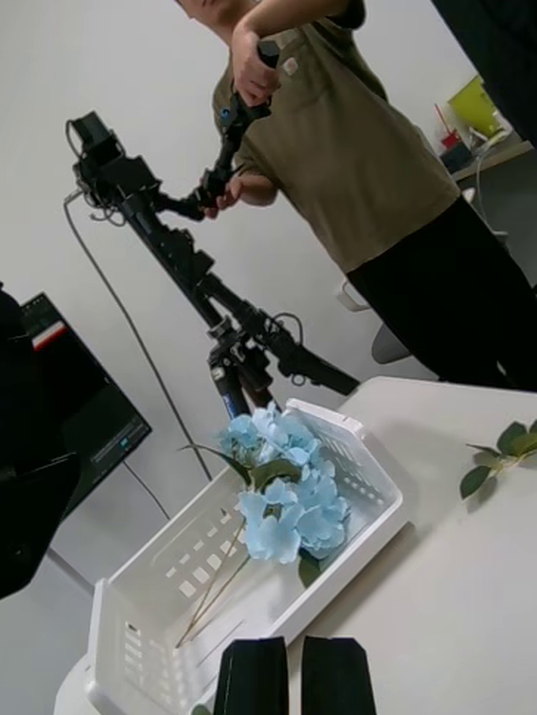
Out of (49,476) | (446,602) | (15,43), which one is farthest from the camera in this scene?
(15,43)

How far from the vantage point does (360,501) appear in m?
0.687

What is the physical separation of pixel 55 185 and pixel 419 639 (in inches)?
79.21

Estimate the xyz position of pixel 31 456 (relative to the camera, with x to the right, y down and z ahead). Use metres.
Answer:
(-0.043, 0.018, 0.107)

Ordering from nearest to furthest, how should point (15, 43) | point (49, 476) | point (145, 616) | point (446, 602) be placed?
point (49, 476) < point (446, 602) < point (145, 616) < point (15, 43)

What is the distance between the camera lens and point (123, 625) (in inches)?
26.99

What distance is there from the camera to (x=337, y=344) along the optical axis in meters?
2.363

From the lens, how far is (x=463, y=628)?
44.2 cm

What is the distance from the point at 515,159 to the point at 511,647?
8.075ft

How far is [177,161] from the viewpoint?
7.040 ft

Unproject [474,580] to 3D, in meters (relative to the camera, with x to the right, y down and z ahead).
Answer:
(0.172, 0.187, 0.476)

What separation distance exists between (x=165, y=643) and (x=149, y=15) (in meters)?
2.071

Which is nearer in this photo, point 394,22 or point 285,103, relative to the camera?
point 285,103

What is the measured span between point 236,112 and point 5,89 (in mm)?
1341

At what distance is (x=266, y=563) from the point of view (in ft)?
2.380

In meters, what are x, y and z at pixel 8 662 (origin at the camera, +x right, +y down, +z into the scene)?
(-0.978, 1.149, 2.162)

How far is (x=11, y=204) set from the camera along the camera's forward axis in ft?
6.723

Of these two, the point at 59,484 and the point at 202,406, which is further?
the point at 202,406

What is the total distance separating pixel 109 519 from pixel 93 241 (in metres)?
1.046

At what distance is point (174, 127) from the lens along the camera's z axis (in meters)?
2.125

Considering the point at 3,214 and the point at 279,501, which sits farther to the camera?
the point at 3,214

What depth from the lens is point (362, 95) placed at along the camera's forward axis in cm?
130.9

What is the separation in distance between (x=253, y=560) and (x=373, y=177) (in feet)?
3.079
